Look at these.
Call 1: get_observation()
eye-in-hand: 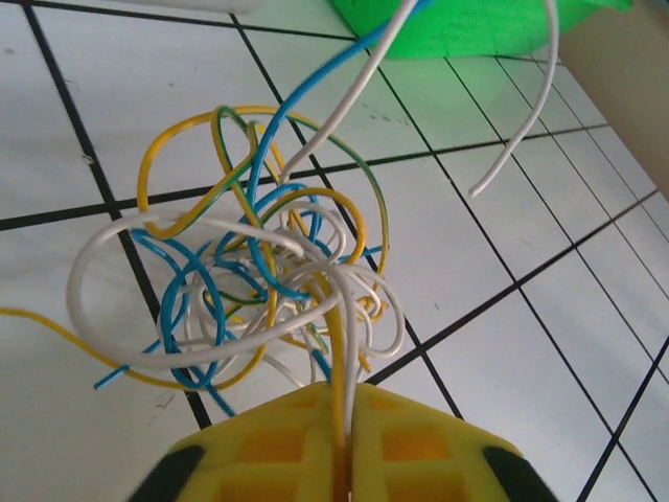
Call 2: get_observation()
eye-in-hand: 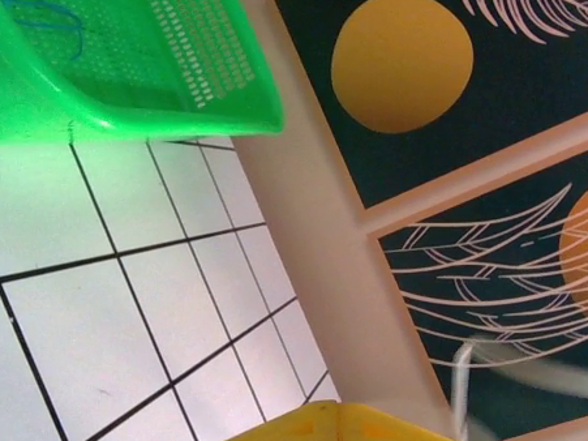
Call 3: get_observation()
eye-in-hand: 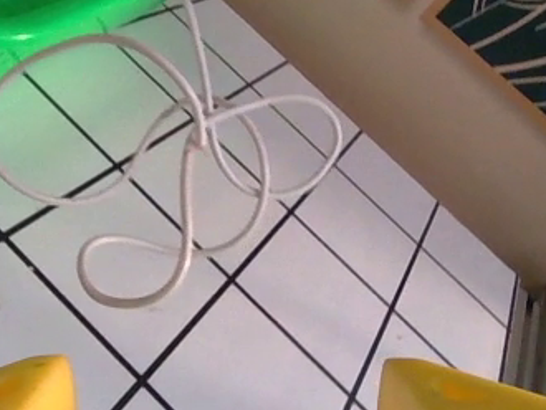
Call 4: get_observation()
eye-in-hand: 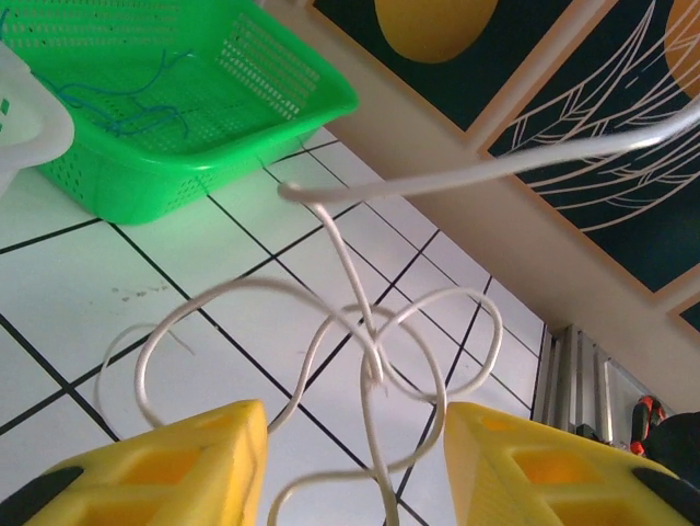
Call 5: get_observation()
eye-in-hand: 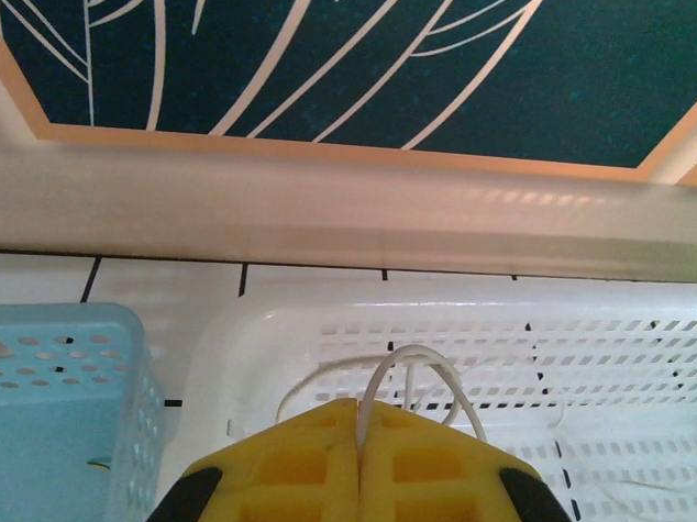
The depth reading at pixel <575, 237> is 11.5 inches.
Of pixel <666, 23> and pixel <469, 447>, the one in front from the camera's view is pixel <469, 447>.
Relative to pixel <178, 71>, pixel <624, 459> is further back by 2.7 inches.
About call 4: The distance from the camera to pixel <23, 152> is 7.7 inches.
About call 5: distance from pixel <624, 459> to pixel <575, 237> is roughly 5.5 inches
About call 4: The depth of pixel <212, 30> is 21.6 inches.
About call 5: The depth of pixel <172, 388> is 9.9 inches.
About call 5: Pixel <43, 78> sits 7.4 inches from the camera.
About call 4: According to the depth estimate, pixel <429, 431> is 14.3 inches from the camera.
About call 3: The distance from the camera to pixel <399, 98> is 27.1 inches.
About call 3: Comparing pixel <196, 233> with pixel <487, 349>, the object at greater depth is pixel <487, 349>.
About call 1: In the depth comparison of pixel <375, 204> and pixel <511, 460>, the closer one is pixel <511, 460>.
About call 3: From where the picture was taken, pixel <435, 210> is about 25.0 inches away.
